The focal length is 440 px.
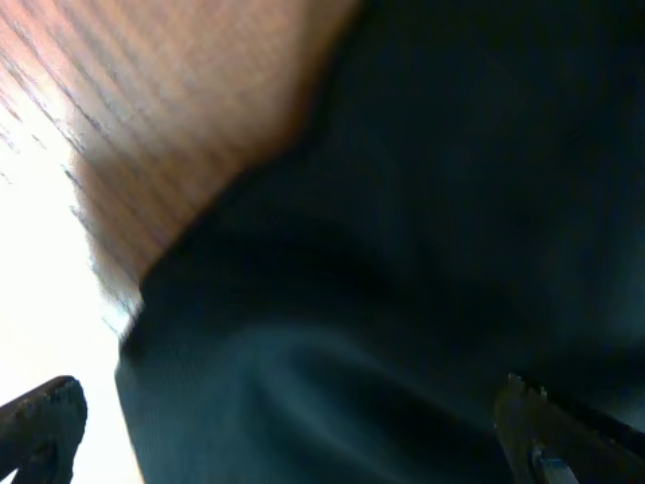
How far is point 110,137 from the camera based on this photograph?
0.10m

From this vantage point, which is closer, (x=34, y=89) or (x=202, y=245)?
(x=34, y=89)

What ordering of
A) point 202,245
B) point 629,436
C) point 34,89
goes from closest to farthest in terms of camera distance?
point 629,436 < point 34,89 < point 202,245

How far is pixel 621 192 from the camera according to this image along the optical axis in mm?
150

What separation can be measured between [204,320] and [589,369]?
0.14 meters

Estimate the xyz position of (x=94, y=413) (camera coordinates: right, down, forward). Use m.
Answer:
(-0.069, 0.052, 0.127)

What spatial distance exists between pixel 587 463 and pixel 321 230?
0.08 m

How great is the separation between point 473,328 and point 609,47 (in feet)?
0.31

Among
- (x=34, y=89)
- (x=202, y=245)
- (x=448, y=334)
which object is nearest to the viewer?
(x=34, y=89)

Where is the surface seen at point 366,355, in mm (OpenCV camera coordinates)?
(14, 37, 143)

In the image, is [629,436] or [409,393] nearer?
[629,436]

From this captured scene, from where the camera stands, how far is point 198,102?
0.356 feet

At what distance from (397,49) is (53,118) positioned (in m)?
0.09

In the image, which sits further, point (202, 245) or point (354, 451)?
point (354, 451)

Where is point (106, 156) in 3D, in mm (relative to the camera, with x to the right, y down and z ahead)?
(-54, -21, 106)

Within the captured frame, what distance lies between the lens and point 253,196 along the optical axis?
0.394 ft

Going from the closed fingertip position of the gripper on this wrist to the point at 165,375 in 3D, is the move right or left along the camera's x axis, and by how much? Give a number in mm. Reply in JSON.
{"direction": "left", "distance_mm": 39}

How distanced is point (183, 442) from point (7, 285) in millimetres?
70

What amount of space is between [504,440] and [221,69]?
0.11m

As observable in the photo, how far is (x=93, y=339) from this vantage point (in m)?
0.12

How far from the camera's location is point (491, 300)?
0.498ft

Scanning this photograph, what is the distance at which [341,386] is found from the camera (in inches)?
5.71

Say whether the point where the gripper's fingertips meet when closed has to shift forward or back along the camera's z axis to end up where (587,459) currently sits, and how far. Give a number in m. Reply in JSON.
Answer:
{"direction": "back", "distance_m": 0.025}

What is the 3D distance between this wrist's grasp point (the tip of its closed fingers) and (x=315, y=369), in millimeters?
46

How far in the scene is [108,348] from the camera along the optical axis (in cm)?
12.2

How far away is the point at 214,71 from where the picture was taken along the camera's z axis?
0.11 m

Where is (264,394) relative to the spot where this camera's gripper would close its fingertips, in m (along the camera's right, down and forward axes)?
(-0.011, 0.015, 0.044)
